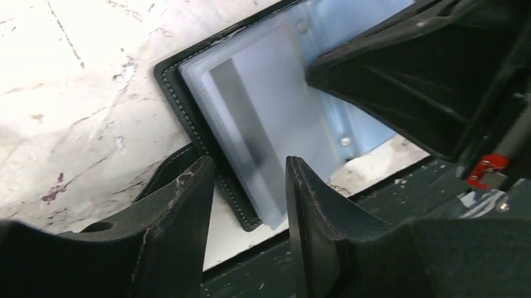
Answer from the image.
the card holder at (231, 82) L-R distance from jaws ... left: 0.9 centimeters
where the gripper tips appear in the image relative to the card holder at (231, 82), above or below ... below
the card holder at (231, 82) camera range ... 15.4 centimeters
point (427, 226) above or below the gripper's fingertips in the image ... below
